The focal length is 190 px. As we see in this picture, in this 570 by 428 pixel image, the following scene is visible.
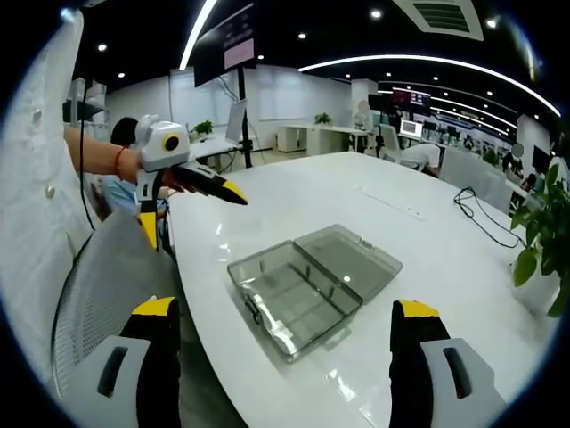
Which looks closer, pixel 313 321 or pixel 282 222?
pixel 313 321

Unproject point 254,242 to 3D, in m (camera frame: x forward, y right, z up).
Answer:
(0.381, -0.064, -0.051)

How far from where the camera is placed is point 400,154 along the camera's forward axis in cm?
162.2

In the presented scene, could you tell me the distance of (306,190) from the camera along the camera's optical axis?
2.020 feet

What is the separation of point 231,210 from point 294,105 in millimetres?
5582

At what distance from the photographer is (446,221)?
41.5 cm

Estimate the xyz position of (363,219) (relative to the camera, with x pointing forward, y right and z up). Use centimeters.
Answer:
(44.2, 19.6, -0.4)

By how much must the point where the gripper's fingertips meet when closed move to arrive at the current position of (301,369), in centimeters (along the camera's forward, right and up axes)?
(4.0, 1.5, -11.3)

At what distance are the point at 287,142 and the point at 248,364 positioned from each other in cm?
497.2

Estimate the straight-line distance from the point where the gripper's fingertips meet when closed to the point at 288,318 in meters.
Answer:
0.127

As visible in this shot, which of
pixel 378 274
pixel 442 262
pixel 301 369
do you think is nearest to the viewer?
pixel 301 369

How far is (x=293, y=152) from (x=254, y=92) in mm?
2070

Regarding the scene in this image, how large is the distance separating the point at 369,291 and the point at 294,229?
0.225 meters

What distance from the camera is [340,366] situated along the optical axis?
0.163 meters

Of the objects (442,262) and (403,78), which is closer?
(442,262)

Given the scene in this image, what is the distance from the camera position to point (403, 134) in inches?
83.71

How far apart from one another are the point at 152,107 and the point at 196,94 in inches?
48.17

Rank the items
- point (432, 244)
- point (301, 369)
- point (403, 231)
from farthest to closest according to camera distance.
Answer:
point (403, 231) > point (432, 244) > point (301, 369)

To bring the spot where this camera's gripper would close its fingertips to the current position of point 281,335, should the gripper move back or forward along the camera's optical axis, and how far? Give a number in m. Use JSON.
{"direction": "forward", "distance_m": 0.081}

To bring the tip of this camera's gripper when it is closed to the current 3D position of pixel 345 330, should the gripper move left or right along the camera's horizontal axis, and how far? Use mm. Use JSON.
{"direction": "right", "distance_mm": 61}

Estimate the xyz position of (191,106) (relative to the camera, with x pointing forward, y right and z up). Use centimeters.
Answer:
(381.3, -244.2, 288.9)

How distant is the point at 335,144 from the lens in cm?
388.8

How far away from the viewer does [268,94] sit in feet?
14.741

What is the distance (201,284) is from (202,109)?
16.881ft

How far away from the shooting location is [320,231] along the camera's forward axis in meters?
0.351

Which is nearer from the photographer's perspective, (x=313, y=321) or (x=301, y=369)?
(x=301, y=369)

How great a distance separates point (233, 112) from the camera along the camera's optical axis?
0.901m
